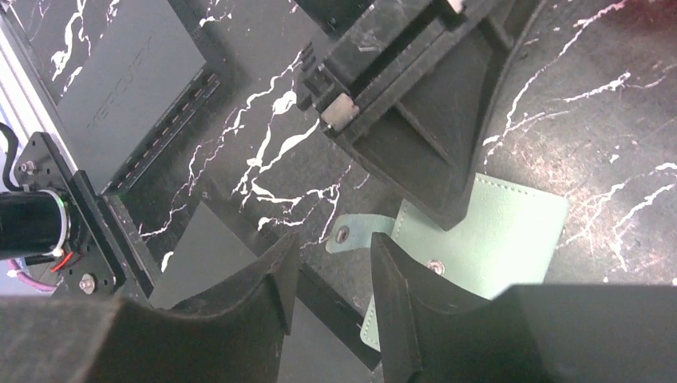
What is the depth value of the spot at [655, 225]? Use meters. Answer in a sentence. In camera coordinates, the spot at [655, 225] has a depth of 0.159 m.
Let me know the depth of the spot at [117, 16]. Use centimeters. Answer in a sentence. From the viewpoint of this photo, the spot at [117, 16] is 27.6 cm away.
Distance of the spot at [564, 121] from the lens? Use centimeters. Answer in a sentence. The z-distance from the camera to the spot at [564, 121] is 17.2 cm.
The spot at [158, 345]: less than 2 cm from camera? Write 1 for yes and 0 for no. 0
